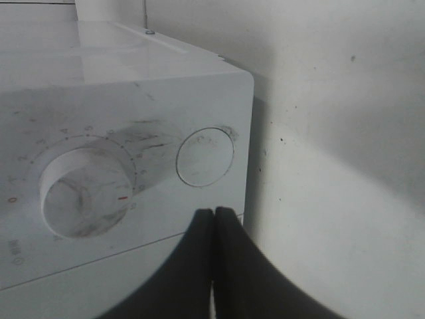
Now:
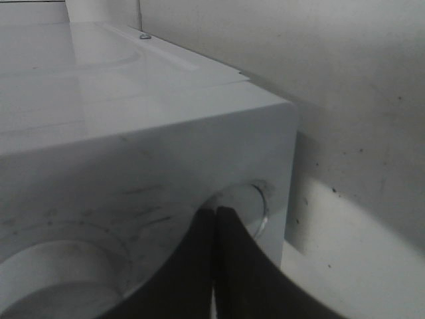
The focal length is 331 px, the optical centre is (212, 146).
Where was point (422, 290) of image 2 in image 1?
[331, 198]
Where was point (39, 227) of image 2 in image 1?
[81, 137]
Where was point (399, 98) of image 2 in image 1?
[314, 67]
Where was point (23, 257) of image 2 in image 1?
[71, 153]
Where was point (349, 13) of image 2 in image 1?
[287, 13]
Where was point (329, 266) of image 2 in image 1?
[280, 198]
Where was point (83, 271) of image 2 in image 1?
[108, 163]
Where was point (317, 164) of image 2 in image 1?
[271, 122]
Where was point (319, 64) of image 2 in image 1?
[271, 49]
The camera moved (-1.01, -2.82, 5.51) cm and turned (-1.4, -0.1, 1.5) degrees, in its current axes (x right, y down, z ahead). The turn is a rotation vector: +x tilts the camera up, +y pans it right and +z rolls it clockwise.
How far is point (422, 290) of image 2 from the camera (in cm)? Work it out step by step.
Match in image 1: (331, 198)
Lens distortion: small
With the camera's turn undone = (331, 198) rotated by (1.4, 0.1, -1.5) degrees = (332, 187)
Parallax in y = 187 - 290 = -103 px
Pixels from centre = 187 - 146 = 41 px
Depth = (focal length * move down - pixels from centre * move ahead) / parallax = (331 * (-2.82) - 41 * 5.51) / (-103) = (-933.42 - 225.91) / (-103) = -1159.33 / (-103) = 11.3 cm
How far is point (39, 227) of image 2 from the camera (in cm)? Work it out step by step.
Match in image 1: (81, 137)
Lens distortion: small
With the camera's turn undone = (81, 137) rotated by (1.4, 0.1, -1.5) degrees = (81, 132)
Parallax in y = 132 - 227 = -95 px
Pixels from centre = 132 - 146 = -14 px
Depth = (focal length * move down - pixels from centre * move ahead) / parallax = (331 * (-2.82) - (-14) * 5.51) / (-95) = (-933.42 - (-77.14)) / (-95) = -856.28 / (-95) = 9.0 cm
